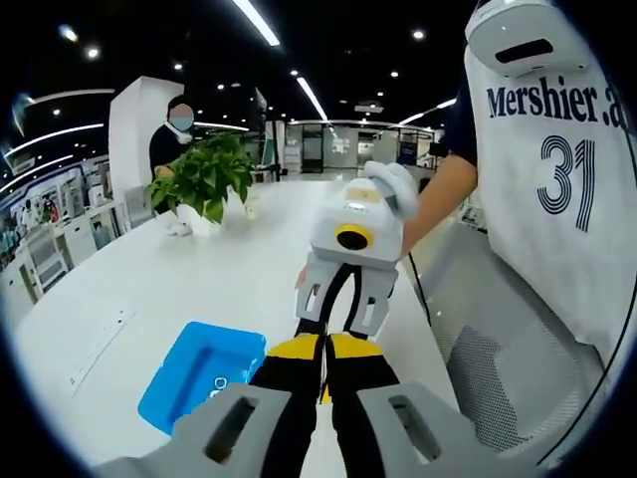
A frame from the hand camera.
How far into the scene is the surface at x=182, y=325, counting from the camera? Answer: 11.5 in
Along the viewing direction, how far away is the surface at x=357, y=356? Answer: 3.3 in
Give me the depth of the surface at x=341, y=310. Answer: 14.0 in
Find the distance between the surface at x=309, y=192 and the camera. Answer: 51.4 in
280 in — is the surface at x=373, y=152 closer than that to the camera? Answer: yep
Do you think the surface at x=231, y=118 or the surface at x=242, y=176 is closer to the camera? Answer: the surface at x=242, y=176
